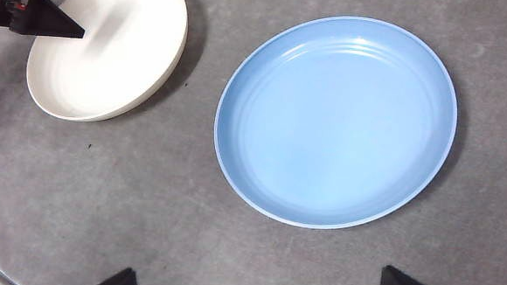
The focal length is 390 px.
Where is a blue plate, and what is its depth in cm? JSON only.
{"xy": [336, 118], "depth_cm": 35.1}
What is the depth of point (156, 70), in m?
0.424
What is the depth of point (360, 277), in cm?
30.1
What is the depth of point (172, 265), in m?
0.346
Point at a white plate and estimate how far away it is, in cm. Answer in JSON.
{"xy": [95, 77], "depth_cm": 44.6}
